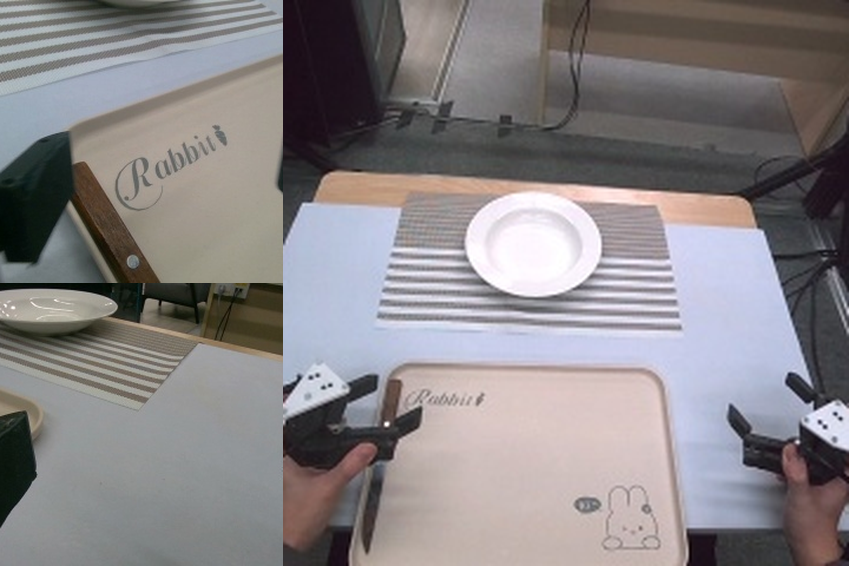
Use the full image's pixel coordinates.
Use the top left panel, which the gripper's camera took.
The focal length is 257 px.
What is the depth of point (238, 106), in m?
0.227
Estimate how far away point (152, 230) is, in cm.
14.1
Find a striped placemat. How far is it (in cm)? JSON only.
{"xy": [77, 47], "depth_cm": 23.8}
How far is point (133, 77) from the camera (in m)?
0.228
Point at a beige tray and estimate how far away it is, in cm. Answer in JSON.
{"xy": [264, 118], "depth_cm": 22.4}
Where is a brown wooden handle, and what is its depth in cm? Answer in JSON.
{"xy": [106, 226], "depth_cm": 12.5}
